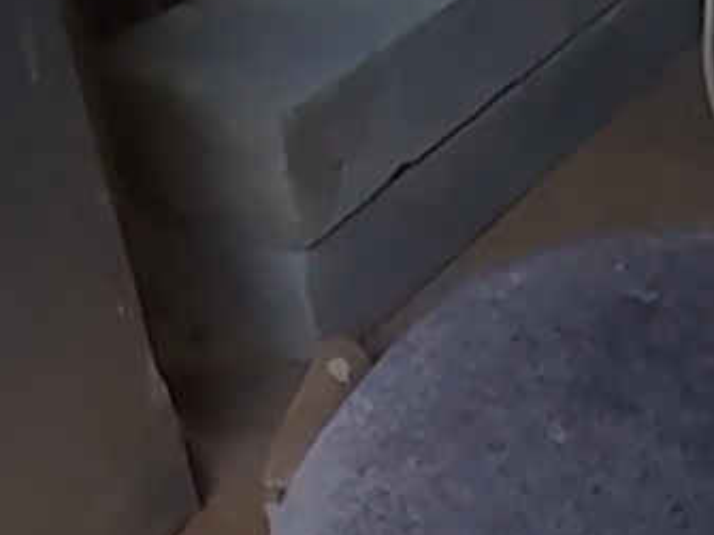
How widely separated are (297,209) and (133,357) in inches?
5.90

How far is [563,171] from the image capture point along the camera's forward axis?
3.461ft

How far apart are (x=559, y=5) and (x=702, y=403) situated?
88.8 centimetres

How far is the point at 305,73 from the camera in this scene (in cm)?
81.2

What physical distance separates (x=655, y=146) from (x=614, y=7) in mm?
141

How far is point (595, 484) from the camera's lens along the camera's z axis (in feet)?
0.49

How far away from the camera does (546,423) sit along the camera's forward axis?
156 mm

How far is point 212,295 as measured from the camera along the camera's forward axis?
0.90m

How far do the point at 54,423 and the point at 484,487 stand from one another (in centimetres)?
55.2

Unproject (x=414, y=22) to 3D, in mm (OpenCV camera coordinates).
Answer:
(40, -169, 860)

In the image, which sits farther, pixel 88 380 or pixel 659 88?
pixel 659 88

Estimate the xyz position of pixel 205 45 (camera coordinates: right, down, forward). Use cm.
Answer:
(-9.9, -14.6, 83.0)

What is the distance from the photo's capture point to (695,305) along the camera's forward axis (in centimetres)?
16.5

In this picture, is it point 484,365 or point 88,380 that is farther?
point 88,380

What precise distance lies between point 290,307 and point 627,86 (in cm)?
44.4

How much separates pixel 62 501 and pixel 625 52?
64.2cm

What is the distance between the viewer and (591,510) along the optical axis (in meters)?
0.15

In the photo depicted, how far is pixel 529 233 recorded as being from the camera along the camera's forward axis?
1.03 m

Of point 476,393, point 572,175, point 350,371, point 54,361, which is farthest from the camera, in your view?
point 572,175

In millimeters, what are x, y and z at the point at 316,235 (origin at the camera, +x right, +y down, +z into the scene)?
(-26, -21, 815)

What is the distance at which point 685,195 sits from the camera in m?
1.17

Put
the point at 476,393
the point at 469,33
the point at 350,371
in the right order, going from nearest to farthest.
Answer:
the point at 476,393 < the point at 350,371 < the point at 469,33

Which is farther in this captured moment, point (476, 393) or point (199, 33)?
point (199, 33)
